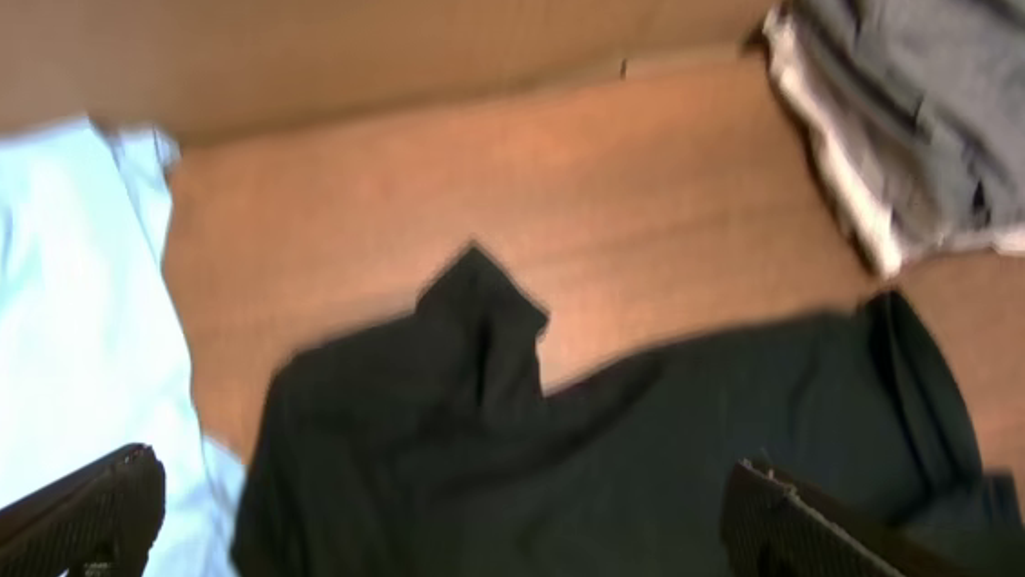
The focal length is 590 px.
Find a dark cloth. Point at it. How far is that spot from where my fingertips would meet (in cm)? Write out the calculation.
Where the fingertips would meet: at (440, 478), depth ≈ 9.5 cm
Dark cloth: at (441, 483), depth ≈ 42.8 cm
Ahead = object depth - fingertip depth = 42.8 - 9.5 = 33.3 cm
Right of the fingertips ≈ -0.3 cm
Down from the fingertips ≈ 12.1 cm
Total distance = sqrt(ahead^2 + right^2 + down^2) = sqrt(33.3^2 + (-0.3)^2 + 12.1^2) = 35.4 cm
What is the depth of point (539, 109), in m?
0.549
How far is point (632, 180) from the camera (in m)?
0.532
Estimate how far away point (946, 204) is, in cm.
46.6
